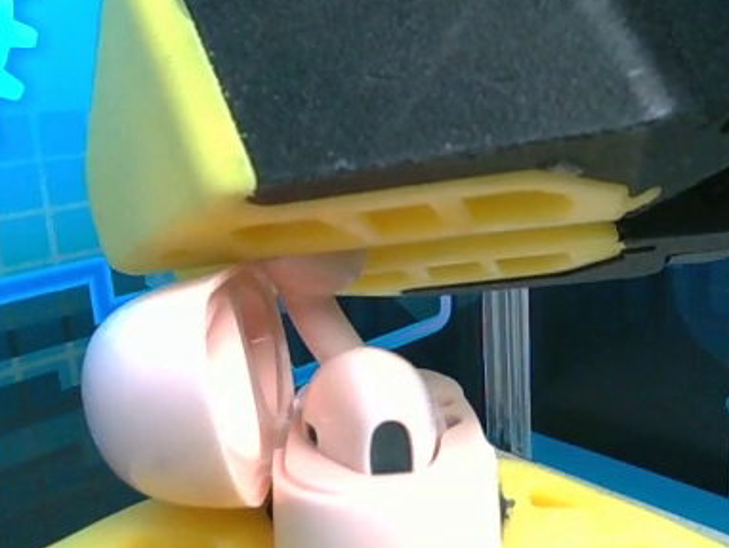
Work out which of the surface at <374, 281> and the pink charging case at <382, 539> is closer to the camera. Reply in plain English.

Looks like the pink charging case at <382, 539>.

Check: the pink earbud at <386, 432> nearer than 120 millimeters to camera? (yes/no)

Yes

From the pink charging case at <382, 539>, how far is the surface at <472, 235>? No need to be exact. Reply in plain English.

Just about 31 millimeters.

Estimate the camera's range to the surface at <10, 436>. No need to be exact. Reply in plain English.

The surface at <10, 436> sits about 522 millimeters away.

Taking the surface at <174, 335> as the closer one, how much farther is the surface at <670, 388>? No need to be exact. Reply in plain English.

About 663 millimeters.

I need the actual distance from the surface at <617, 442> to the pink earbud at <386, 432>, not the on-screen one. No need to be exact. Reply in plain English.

roughly 790 millimeters

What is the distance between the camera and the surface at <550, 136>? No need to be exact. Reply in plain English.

It's roughly 52 millimeters from the lens.

